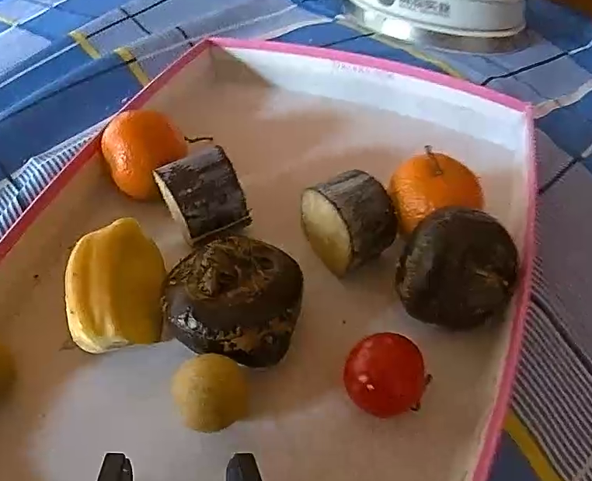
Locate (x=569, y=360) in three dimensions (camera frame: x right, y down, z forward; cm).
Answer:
(11.2, 3.9, 16.5)

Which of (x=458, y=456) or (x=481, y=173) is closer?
(x=458, y=456)

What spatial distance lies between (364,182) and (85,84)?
0.207 meters

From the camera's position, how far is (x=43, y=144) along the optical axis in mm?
259

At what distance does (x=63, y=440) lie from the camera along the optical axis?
141 mm

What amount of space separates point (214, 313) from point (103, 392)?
0.172ft

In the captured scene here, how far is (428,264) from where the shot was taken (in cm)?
15.1

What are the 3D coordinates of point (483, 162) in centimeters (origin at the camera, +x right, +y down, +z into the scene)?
(9.6, -4.3, 22.9)

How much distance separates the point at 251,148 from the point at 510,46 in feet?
0.792

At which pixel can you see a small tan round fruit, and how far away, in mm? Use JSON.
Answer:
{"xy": [210, 392], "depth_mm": 134}

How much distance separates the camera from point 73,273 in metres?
0.154

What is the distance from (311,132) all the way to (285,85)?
47 millimetres

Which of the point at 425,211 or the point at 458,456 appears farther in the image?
the point at 425,211

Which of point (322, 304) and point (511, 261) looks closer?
point (511, 261)

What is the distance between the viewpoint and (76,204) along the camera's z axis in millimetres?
203

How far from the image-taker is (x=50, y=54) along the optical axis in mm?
333

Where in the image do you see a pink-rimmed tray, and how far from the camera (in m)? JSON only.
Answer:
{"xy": [519, 295], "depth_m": 0.149}

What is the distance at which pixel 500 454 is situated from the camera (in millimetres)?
141

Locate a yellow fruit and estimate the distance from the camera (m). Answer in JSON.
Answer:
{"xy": [113, 287], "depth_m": 0.155}

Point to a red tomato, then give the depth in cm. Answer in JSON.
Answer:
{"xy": [384, 374], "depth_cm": 13.6}

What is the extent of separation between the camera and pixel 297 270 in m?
0.164
